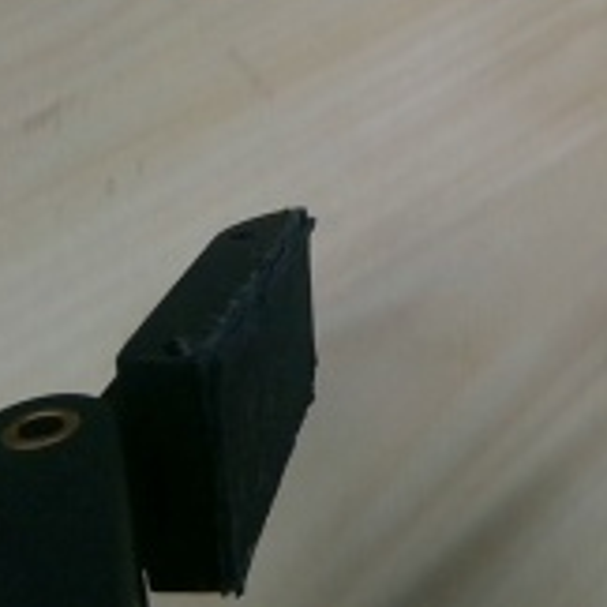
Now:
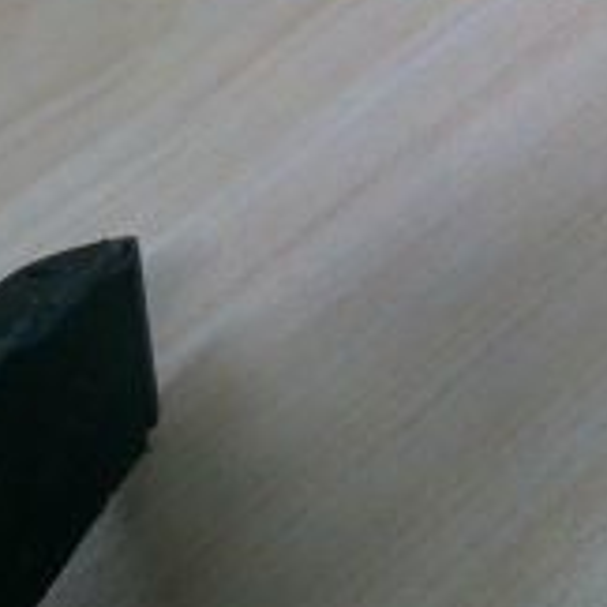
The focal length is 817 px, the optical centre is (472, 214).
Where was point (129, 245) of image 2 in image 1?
on the gripper
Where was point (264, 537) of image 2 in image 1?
out of view
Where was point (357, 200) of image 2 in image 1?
out of view
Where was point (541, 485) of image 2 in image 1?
out of view
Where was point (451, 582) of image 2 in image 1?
out of view
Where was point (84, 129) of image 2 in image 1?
out of view
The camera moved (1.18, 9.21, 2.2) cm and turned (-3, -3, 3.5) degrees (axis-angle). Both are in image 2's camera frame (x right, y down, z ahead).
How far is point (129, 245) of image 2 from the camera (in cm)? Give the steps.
Match in image 1: it moves with the camera, so can't triangulate
Depth by eye ≈ 8.3 cm
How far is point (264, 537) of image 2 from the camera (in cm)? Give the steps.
Match in image 1: out of view, so can't triangulate
Depth by eye ≈ 9.4 cm
